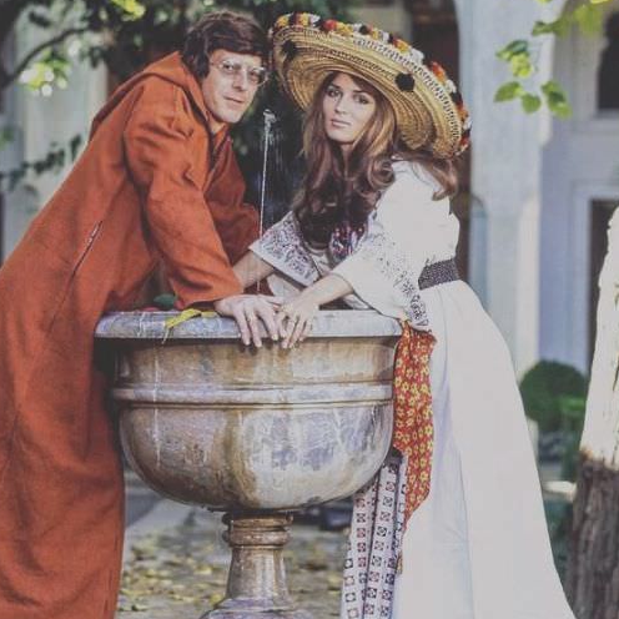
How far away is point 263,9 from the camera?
34.2 ft

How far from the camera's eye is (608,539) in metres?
6.14

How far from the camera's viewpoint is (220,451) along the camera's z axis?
444 centimetres

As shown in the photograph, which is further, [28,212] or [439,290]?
[28,212]

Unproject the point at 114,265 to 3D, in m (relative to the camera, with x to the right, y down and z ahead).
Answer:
(-0.46, -0.10, 4.63)

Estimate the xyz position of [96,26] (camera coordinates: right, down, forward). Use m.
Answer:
(-1.18, -1.57, 10.86)

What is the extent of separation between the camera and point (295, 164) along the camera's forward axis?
5079 millimetres

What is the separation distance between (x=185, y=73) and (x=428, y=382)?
3.13 feet

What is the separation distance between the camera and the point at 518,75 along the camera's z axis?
777cm

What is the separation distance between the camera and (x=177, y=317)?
4.34 metres

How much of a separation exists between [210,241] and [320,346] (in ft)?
1.13

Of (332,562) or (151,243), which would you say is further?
(332,562)

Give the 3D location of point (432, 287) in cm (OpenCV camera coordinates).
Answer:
(30, -5, 480)

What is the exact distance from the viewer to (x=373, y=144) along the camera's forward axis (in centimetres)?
471

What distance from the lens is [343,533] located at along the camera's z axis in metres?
10.3

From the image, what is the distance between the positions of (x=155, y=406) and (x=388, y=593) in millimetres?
772

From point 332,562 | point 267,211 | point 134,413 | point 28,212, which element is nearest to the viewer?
point 134,413

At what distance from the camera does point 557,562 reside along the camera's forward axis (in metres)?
8.32

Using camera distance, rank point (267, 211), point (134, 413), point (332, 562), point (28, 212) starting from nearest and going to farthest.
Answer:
point (134, 413) → point (267, 211) → point (332, 562) → point (28, 212)

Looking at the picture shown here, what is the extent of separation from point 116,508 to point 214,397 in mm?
444

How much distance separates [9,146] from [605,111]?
15.6ft

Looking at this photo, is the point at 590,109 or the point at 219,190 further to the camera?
the point at 590,109

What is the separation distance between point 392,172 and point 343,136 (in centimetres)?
15
